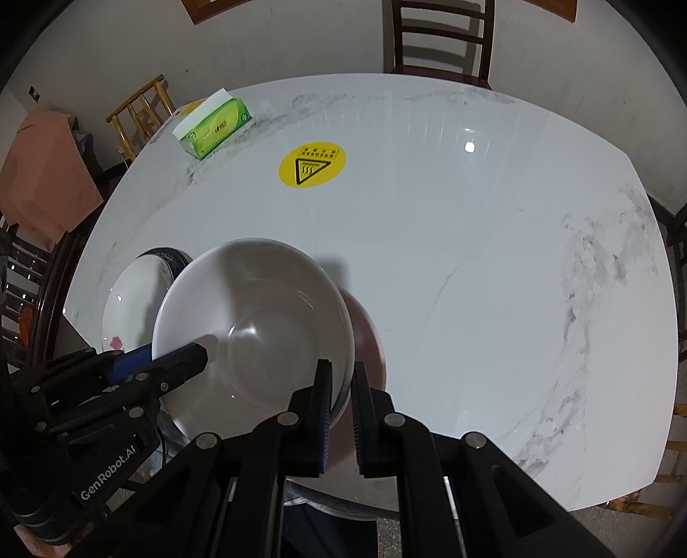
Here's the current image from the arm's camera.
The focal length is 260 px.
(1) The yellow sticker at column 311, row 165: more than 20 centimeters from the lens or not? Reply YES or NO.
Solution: YES
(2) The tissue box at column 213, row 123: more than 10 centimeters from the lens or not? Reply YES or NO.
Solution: YES
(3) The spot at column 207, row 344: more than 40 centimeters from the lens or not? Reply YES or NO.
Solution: NO
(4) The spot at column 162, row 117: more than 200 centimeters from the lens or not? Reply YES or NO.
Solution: NO
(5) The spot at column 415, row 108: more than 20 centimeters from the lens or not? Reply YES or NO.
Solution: YES
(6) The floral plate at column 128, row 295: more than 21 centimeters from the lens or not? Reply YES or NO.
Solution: YES
